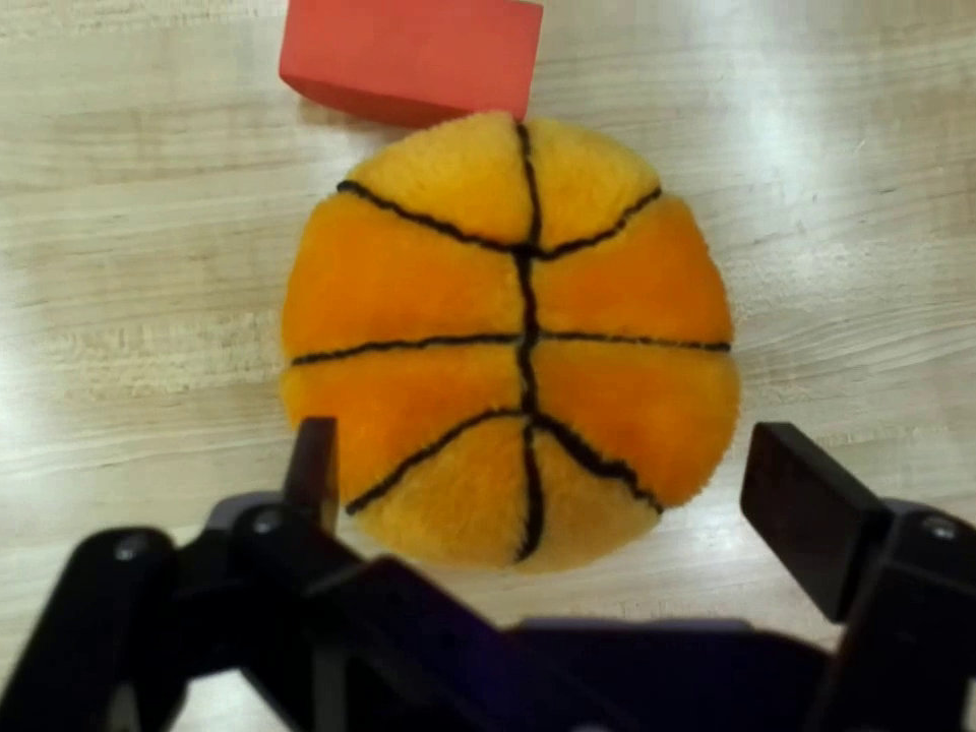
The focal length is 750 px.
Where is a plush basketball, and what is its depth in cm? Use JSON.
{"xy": [506, 316], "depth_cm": 18.1}
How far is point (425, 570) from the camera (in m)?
0.300
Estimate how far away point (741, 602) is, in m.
0.308
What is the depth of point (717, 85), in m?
0.281
